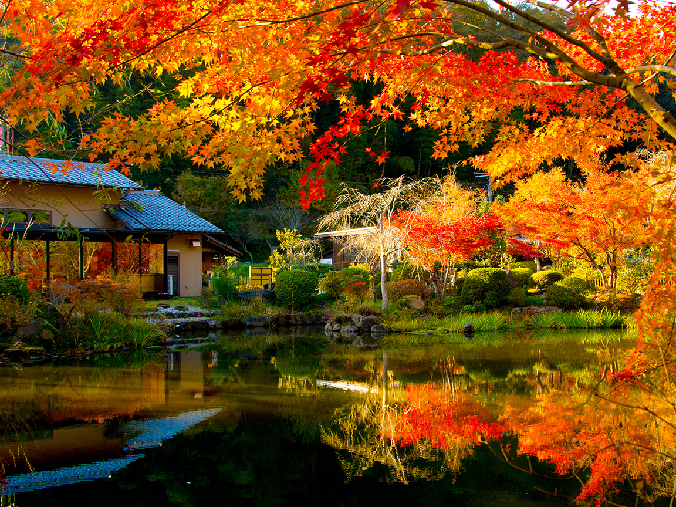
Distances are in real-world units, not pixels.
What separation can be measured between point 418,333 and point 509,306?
361 centimetres

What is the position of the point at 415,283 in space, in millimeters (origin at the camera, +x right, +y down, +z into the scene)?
(2175, 835, 16014)

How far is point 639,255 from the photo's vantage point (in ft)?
51.9

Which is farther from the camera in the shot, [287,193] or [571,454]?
[287,193]

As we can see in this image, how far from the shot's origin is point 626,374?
176 inches

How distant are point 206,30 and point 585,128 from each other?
3.64 m

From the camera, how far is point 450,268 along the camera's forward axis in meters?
15.9

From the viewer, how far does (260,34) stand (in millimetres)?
4327

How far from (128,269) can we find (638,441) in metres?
16.4

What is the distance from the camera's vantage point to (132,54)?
390 centimetres

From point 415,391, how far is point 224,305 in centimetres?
1066

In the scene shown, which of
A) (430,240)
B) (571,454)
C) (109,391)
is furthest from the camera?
(430,240)

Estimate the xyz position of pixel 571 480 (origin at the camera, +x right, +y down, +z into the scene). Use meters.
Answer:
(1.63, 1.58, 3.90)

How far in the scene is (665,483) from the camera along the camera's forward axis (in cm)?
372

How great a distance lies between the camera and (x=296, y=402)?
21.3 feet

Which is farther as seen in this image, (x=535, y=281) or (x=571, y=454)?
(x=535, y=281)

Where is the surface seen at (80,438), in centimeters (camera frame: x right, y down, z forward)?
(-232, 167, 530)

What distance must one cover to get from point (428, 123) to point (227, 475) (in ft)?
12.8

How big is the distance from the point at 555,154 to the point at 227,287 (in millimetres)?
13101

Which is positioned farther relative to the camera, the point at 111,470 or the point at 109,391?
the point at 109,391

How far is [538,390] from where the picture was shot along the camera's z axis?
6.52m

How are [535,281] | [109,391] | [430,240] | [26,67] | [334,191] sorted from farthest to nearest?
1. [334,191]
2. [535,281]
3. [430,240]
4. [109,391]
5. [26,67]

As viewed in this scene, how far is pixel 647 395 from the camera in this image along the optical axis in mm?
5873
